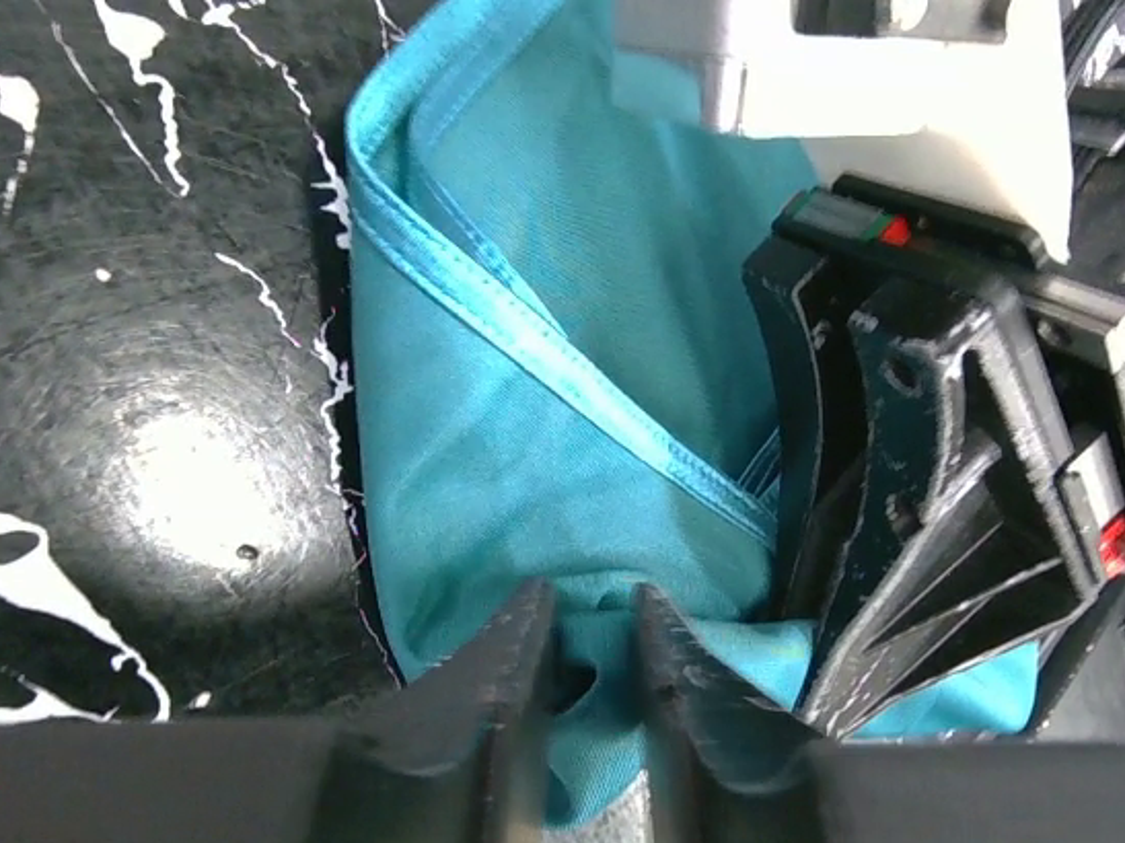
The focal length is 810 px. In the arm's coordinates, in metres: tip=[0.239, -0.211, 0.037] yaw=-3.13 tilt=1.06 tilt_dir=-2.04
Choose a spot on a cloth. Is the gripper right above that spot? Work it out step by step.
Cloth: at (562, 379)
Where the gripper would land: (599, 604)
Offset right in the picture: about -0.004 m
Offset up in the picture: about 0.043 m
Picture right, in the arm's axes = (cos(yaw), sin(yaw)) = (cos(-3.13), sin(-3.13)) = (-1.000, -0.012)
Picture up, in the arm's axes = (-sin(yaw), cos(yaw)) = (0.012, -1.000)
Move = offset right * picture right + offset up * picture up = -0.004 * (-1.000, -0.012) + 0.043 * (0.012, -1.000) = (0.005, -0.043) m
Goal = tip + move = (0.239, -0.211) + (0.005, -0.043) = (0.244, -0.254) m
Distance to move = sqrt(0.005^2 + (-0.043)^2) = 0.043 m
Lined up (within 0.02 m)? 0.043 >= 0.02, so no
